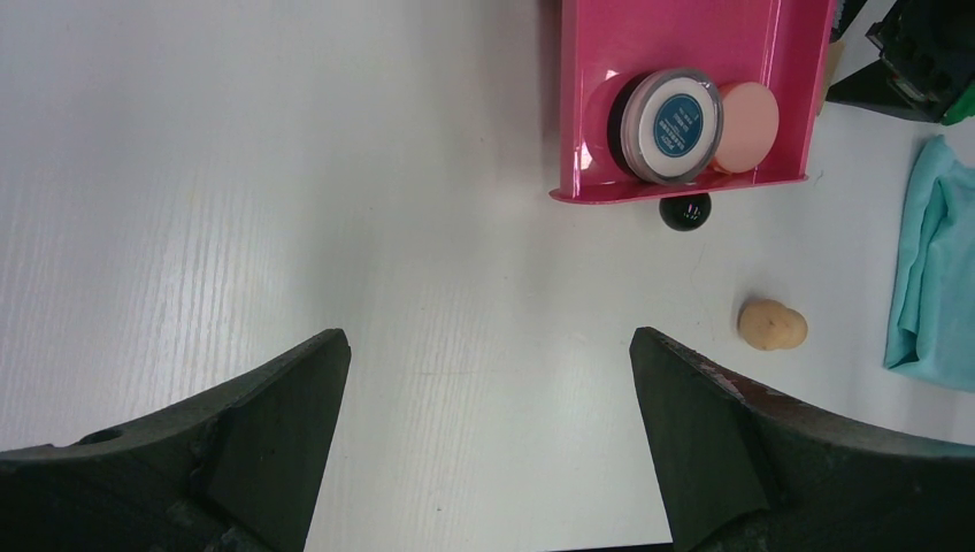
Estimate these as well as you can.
In a top-to-bottom list of what's in the photo, would the compact be placed ahead of the black knob? Answer: yes
Which direction, right or left, would the compact travel in this view if relocated to the gripper's other side? Answer: left
Would it be wrong to say the compact is in the left half of the picture? Answer: yes
If the gripper moved right, as seen from its wrist camera, would that carry it toward the black knob? Answer: yes
Reading the photo row by row from the bottom, which of the black knob or the compact would you reach first? Answer: the black knob
